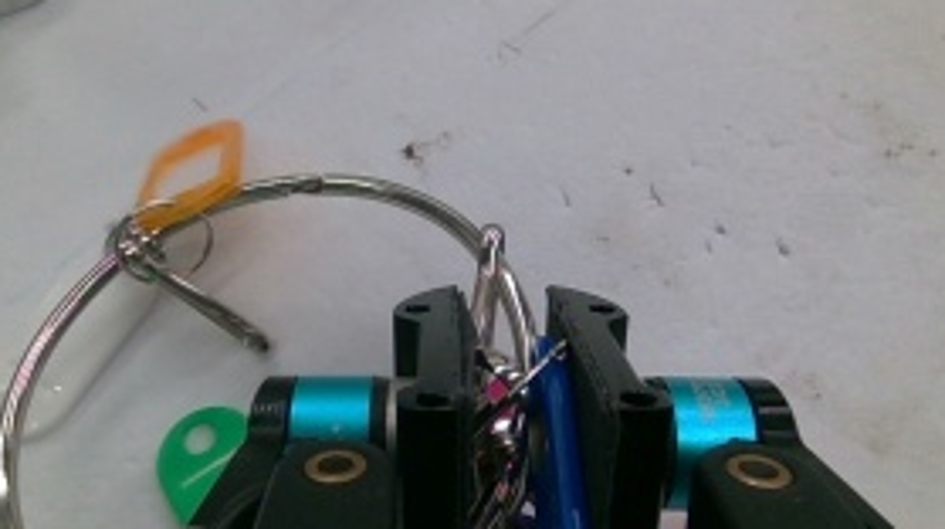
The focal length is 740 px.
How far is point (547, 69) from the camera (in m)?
0.19
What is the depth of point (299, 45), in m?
0.20
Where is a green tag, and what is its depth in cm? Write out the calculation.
Position in the image: (208, 435)
Edges: (167, 494), (226, 407)
Span in pixels = √((226 - 167)² + (494 - 407)²) = 105 px
True span ≈ 2.1 cm
Distance = focal length · true span / span in pixels = 740 · 2.1 / 105 = 14.8 cm
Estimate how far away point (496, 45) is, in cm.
19.3
